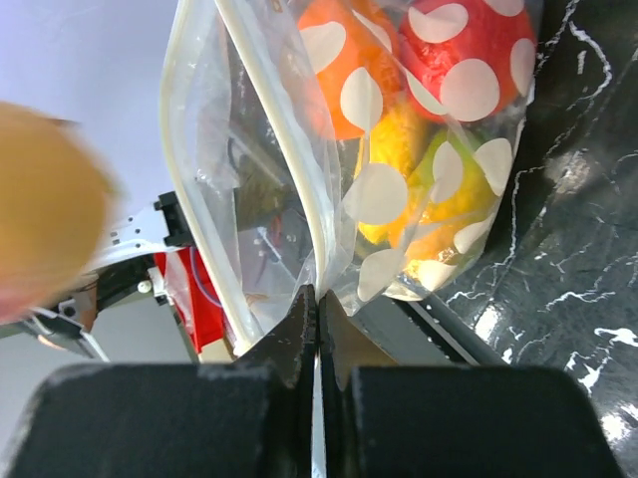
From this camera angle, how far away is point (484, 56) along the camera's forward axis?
0.179m

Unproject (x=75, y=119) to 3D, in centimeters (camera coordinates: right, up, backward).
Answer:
(-41.9, 21.0, -65.2)

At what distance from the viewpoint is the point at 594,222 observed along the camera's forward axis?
0.220 meters

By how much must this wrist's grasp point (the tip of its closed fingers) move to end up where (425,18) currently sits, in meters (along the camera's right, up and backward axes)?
(0.049, 0.123, -0.029)

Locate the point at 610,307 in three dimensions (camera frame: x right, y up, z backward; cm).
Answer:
(16.7, -3.7, -22.3)

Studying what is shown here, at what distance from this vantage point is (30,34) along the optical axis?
55.7 cm

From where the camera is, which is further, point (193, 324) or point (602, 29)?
point (193, 324)

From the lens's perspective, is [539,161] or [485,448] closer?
[485,448]

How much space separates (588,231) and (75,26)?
70.8 cm

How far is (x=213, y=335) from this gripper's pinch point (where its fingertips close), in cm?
94.8

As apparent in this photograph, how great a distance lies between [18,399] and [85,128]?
2.101 m

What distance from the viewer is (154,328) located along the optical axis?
2463 millimetres

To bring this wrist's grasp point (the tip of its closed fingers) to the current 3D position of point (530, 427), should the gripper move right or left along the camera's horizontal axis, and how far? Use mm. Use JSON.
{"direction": "right", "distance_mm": 18}

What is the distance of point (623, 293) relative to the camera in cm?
21.6

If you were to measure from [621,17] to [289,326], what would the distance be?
0.220 m

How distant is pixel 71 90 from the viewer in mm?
623

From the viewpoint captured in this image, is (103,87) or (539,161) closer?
(539,161)

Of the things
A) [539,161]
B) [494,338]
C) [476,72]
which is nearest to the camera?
[476,72]

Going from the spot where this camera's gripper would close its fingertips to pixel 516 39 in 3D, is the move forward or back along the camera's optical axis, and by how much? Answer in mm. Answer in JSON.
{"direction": "forward", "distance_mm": 37}

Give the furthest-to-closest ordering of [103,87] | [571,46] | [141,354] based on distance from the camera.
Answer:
[141,354] > [103,87] > [571,46]

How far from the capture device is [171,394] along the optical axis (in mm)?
33

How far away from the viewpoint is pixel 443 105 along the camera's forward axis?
0.181m

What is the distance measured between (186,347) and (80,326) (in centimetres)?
181.7

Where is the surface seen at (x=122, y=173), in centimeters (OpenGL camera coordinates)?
(-39.0, 13.5, -75.3)

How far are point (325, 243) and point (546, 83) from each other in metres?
0.184

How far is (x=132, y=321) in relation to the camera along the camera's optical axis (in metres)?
2.438

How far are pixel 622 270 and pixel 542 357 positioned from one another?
8.5 cm
